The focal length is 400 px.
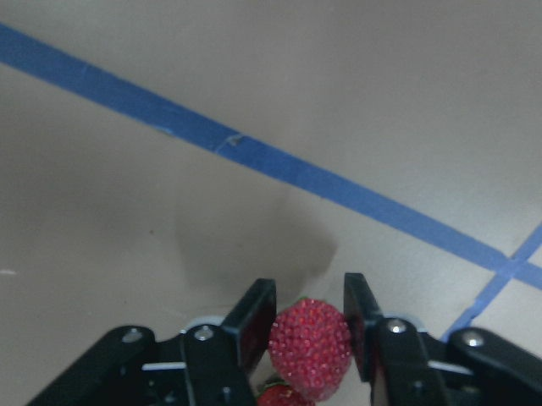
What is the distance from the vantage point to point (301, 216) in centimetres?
13.5

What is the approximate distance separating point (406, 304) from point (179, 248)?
96 millimetres

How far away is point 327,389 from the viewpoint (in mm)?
129

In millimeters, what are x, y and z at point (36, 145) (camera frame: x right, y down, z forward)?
(-67, -16, 110)

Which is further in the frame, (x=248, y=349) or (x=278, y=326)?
(x=278, y=326)

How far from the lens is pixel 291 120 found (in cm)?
11.8

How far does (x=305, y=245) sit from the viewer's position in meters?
0.141

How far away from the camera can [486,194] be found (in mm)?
143

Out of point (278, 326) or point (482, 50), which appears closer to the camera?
point (482, 50)

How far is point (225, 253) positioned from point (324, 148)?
0.163 ft

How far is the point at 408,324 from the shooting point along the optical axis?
0.371 ft

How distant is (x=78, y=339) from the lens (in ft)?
0.481

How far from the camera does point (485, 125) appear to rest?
0.129 metres

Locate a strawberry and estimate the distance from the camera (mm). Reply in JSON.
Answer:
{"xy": [310, 343], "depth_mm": 129}

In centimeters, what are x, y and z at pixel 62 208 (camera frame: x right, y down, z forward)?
(-6.6, 0.2, 12.0)

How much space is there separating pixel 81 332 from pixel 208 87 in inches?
4.02

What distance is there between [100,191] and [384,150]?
89mm
